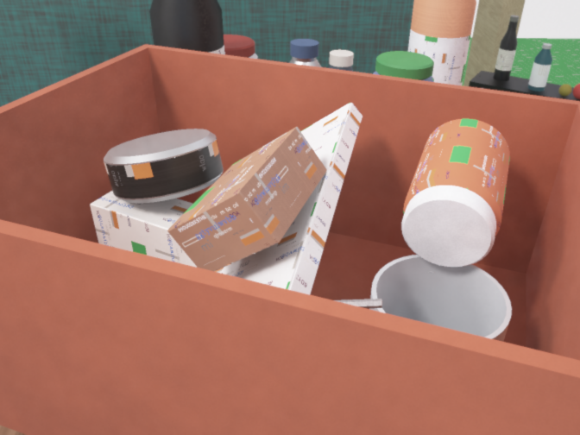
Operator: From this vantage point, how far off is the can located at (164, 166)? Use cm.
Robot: That's 38 cm.
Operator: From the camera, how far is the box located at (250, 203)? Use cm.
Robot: I'd say 30 cm.
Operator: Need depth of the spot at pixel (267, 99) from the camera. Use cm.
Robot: Somewhere near 50 cm.
